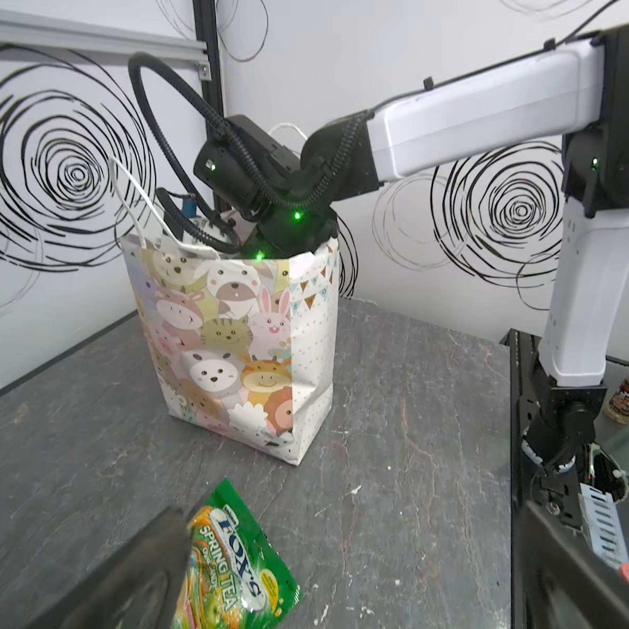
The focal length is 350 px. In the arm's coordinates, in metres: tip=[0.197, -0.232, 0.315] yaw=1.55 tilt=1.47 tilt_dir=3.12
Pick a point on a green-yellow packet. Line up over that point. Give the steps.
Green-yellow packet: at (236, 565)
Spot straight below the gripper: below the picture
Error right in the picture ≈ -0.087 m
Error up in the picture ≈ 0.106 m
Picture right, in the arm's axes = (cos(yaw), sin(yaw)) = (cos(1.55), sin(1.55)) = (0.021, 1.000)
Picture up, in the arm's axes = (-sin(yaw), cos(yaw)) = (-1.000, 0.021)
Move = error right × picture right + error up × picture up = -0.087 × (0.021, 1.000) + 0.106 × (-1.000, 0.021) = (-0.108, -0.085) m
Target = tip + move = (0.197, -0.232) + (-0.108, -0.085) = (0.089, -0.317) m
Length of the move = √((-0.108)² + (-0.085)²) = 0.137 m
Lined up already (within 0.02 m)? 0.137 ≥ 0.02, so no
